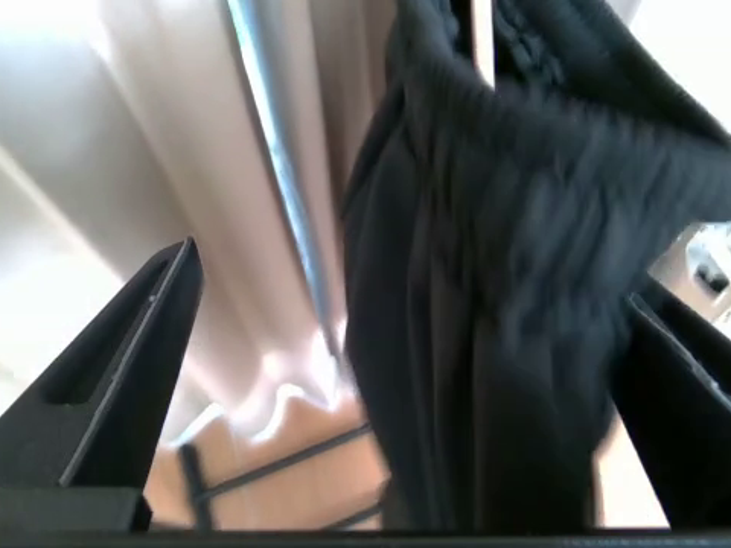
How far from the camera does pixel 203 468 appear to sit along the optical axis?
114.6 cm

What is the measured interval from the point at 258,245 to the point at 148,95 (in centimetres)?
24.8

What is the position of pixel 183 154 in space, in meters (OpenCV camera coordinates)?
(-0.199, -0.131, 0.538)

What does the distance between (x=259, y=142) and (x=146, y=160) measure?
0.403 ft

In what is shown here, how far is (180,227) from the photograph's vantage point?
61.6 centimetres

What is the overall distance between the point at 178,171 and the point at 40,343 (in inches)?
12.35

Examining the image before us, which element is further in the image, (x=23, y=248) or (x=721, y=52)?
(x=721, y=52)

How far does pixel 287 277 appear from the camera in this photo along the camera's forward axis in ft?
2.33

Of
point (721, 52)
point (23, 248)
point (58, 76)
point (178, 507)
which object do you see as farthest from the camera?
point (178, 507)

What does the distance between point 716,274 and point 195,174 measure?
0.96 metres

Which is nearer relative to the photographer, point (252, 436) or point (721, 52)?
point (721, 52)

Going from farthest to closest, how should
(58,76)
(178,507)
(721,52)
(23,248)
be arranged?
(178,507) > (721,52) > (23,248) > (58,76)

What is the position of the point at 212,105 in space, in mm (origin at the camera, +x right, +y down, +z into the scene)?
(-144, -159, 463)

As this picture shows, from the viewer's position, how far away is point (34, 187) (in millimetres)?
465

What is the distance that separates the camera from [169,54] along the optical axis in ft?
1.35

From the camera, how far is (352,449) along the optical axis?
3.779ft

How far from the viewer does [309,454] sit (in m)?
1.15

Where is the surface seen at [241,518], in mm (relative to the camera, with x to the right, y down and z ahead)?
(-274, 541, 1083)

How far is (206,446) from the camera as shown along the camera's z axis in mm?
1172

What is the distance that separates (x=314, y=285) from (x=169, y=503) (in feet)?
2.34

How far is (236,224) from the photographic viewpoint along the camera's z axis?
2.057 ft

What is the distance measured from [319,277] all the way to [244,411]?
0.47 meters

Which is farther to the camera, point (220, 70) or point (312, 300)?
point (312, 300)
